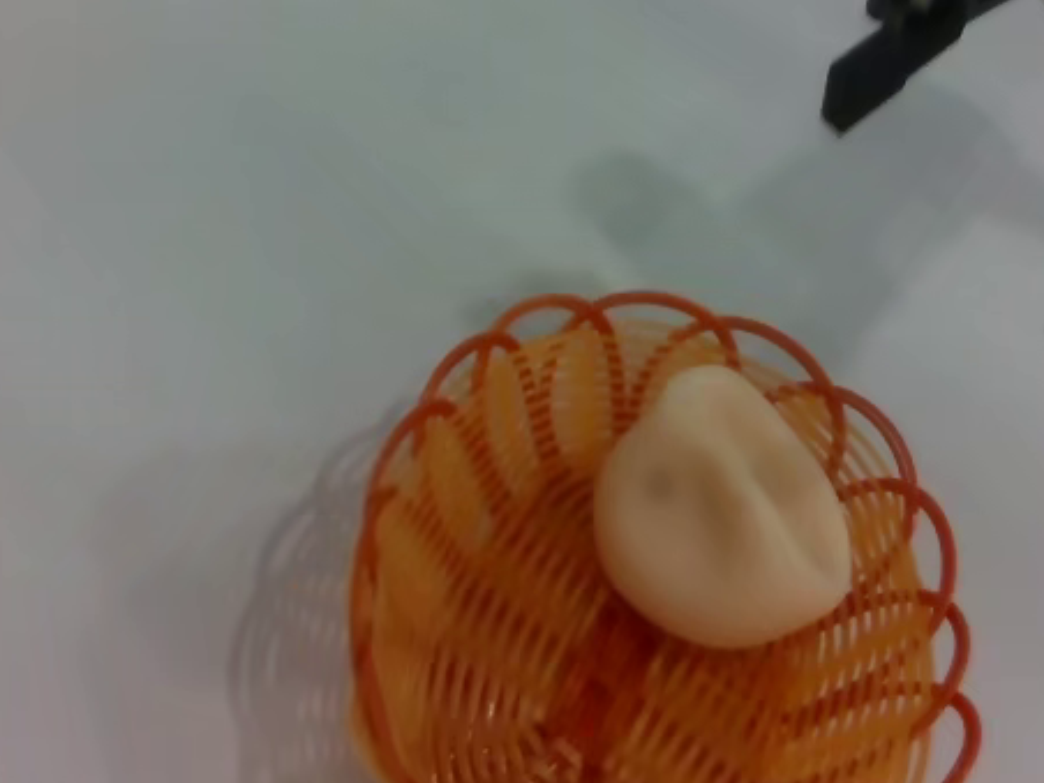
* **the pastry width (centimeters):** 5.9
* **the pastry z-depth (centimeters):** 32.2
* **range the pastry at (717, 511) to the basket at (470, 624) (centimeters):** 6.2
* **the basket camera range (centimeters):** 32.4
